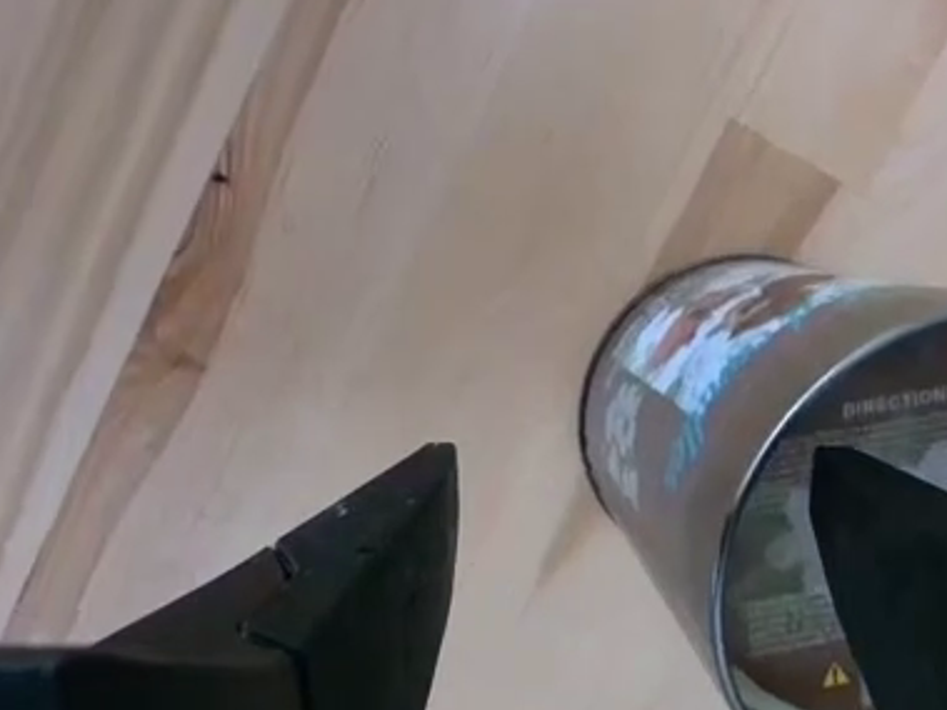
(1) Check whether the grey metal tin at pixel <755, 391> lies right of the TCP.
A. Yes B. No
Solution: A. Yes
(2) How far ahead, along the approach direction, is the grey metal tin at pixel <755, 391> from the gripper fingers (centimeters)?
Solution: 0.6 cm
